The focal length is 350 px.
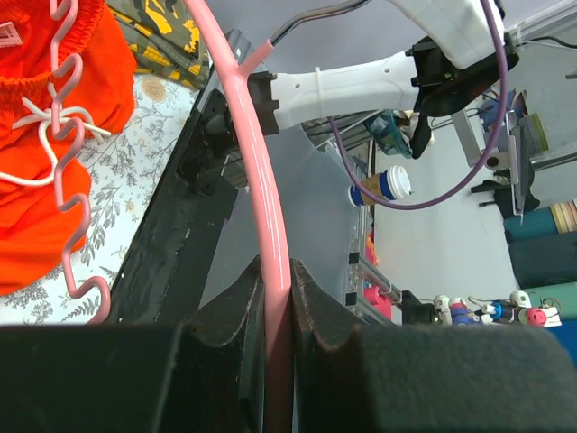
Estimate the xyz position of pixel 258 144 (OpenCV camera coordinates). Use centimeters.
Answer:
(-0.8, -2.5, 12.0)

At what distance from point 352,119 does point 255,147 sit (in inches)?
27.79

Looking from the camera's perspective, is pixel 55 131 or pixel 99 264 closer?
pixel 55 131

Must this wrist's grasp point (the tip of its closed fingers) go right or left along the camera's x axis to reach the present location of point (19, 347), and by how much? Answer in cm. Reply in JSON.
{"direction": "left", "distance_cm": 2.3}

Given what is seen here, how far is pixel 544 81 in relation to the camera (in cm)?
246.4

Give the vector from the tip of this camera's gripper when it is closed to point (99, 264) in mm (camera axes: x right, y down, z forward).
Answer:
(-206, 33, 250)

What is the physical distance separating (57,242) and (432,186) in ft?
8.580

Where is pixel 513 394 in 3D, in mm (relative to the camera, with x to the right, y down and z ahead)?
(19, 15, 29)

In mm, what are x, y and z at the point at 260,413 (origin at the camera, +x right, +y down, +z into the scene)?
(-6, 51, 92)

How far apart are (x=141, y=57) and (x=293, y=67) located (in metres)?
0.387

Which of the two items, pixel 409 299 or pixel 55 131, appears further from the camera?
pixel 409 299

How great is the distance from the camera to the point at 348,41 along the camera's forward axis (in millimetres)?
705

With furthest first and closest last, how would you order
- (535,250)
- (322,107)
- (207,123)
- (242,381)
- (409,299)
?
(535,250) > (409,299) > (207,123) > (322,107) > (242,381)

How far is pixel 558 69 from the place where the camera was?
240.7 centimetres

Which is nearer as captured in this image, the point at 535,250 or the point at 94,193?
the point at 94,193

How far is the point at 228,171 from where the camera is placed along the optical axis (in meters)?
0.606

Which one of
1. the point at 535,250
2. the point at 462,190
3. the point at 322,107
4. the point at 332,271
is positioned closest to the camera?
the point at 322,107

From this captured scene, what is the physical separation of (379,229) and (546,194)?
42.99 inches

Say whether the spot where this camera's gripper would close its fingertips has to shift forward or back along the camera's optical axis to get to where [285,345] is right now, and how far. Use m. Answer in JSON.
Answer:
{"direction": "back", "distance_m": 0.048}

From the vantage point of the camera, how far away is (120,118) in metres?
0.434

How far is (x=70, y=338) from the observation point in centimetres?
3.2

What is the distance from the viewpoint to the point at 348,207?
3.090ft

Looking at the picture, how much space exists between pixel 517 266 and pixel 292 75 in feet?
6.980

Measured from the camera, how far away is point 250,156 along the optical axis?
11.9 centimetres

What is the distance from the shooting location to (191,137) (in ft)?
1.800

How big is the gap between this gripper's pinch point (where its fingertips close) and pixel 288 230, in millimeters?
560

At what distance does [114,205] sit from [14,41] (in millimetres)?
187
